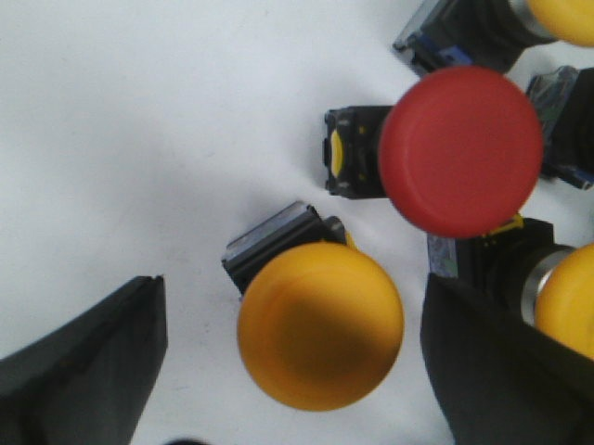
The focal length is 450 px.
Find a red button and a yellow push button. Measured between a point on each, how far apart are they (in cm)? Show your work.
Red button: pixel (460, 143), depth ≈ 10.2 cm
Yellow push button: pixel (568, 19), depth ≈ 10.2 cm
Gap in the image plane ≈ 3.7 cm
Depth gap = 10.2 - 10.2 = 0.0 cm
Total distance = √(gap in the image plane² + depth gap²) = √(3.7² + 0.0²) = 3.7 cm
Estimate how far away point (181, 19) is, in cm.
16.1
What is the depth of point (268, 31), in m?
0.166
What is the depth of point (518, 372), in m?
0.078
